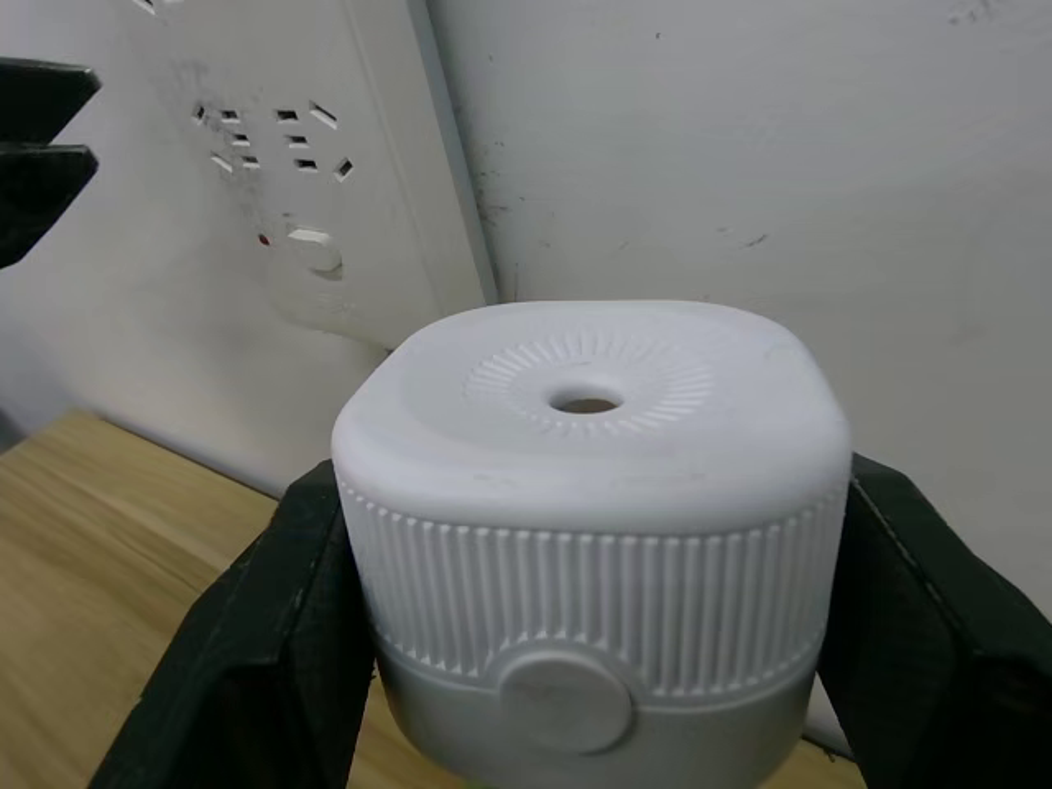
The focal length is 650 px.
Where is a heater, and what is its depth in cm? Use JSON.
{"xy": [589, 493], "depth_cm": 5.8}
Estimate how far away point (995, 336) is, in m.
0.132
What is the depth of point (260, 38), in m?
0.144
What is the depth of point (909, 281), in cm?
13.4
